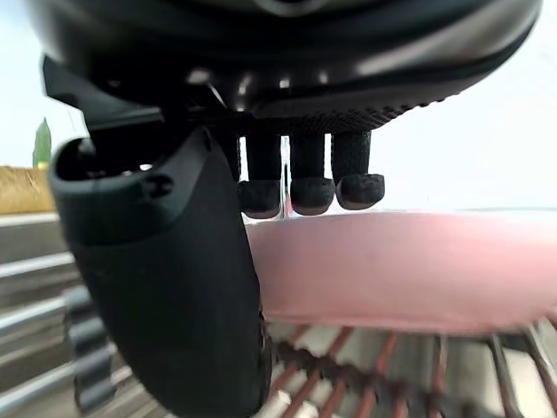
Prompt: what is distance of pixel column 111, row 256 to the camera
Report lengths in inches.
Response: Close to 2.0in.

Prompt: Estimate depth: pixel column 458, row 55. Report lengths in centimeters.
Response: The depth is 4.9cm.

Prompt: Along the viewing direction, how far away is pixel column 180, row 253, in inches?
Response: It's 2.1in away.

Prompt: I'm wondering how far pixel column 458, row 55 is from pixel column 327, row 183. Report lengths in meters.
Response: 0.074m

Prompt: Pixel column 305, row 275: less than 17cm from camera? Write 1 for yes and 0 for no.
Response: 1

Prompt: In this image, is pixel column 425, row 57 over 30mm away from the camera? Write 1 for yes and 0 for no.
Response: 1

